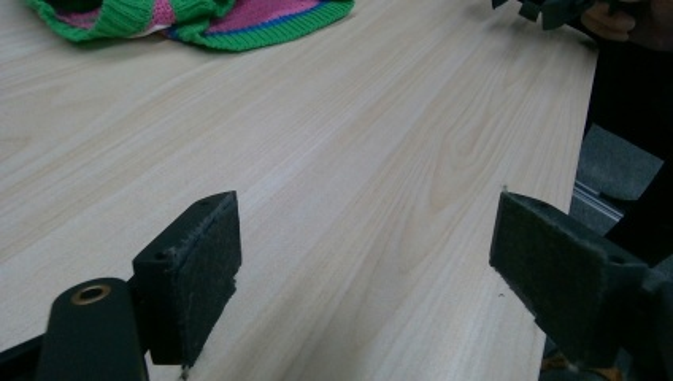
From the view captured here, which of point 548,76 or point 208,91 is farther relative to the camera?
point 548,76

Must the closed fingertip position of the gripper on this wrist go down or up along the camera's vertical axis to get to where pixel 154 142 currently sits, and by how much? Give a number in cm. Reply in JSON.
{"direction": "up", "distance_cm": 3.1}

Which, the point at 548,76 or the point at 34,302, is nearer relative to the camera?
the point at 34,302

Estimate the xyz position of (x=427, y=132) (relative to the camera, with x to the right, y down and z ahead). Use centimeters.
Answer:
(5.7, -3.7, 21.7)

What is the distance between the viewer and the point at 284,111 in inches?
7.87

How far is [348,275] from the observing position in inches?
5.83

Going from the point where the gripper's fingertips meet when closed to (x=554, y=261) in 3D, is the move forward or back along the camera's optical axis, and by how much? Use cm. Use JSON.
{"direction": "back", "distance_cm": 4.0}

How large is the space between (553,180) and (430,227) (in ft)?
0.335

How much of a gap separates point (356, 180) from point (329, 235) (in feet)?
0.123

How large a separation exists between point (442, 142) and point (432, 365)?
131 millimetres

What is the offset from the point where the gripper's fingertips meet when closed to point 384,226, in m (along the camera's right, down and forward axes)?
(0.014, 0.010, 0.054)

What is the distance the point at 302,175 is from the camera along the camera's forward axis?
0.574ft

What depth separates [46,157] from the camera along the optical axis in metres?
0.149

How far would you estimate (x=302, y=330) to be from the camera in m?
0.131

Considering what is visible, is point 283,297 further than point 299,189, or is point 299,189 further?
point 299,189

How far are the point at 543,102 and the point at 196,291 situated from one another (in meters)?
0.292

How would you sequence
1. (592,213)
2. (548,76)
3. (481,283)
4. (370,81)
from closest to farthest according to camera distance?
1. (481,283)
2. (370,81)
3. (548,76)
4. (592,213)

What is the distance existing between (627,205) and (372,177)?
1411 mm

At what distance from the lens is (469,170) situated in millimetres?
204

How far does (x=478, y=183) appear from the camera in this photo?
20.0 centimetres

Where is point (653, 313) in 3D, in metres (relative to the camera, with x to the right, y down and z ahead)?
(0.055, 0.021, 0.060)

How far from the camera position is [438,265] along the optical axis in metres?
0.161

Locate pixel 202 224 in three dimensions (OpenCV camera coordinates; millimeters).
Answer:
(-30, 7, 76)

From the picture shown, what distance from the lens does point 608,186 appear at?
4.100ft

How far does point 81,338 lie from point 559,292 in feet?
0.288

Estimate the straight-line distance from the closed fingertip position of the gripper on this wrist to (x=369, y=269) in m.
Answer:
0.048

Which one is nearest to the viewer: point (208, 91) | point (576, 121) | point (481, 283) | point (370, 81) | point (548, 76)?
point (481, 283)
